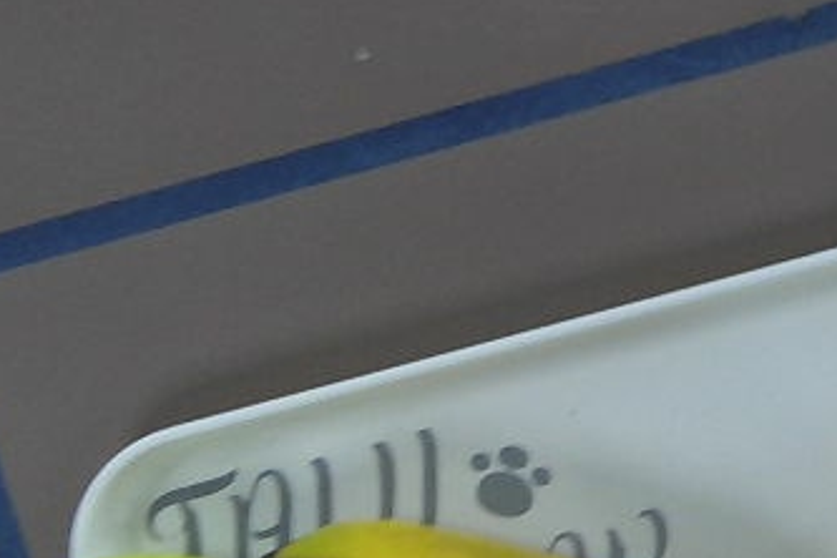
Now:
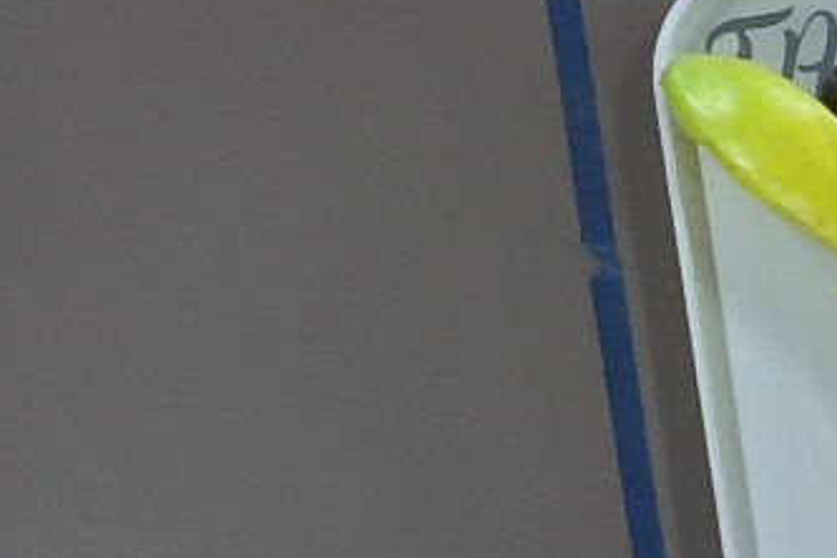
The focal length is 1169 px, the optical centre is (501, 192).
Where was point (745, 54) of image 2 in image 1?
[190, 527]
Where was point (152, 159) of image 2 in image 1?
out of view
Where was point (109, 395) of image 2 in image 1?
out of view
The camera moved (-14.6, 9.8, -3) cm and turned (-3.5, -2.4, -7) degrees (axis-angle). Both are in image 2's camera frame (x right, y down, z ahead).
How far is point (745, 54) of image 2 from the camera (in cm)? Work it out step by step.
Same point in image 1: (190, 527)
Lens distortion: small
Corrected for the turn = (190, 527) rotated by (3.5, 2.4, 7) degrees = (213, 412)
Disparity in x = 213 − 745 = -532 px
Pixels from centre = 213 − 501 = -288 px
Depth = (focal length × move right − pixels from centre × move ahead) / disparity = (1169 × (-14.6) − (-288) × (-3)) / (-532) = (-17067.4 − 864) / (-532) = -17931.4 / (-532) = 33.7 cm
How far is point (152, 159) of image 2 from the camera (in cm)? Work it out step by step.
Same point in image 1: out of view, so can't triangulate
Estimated depth ≈ 35.2 cm
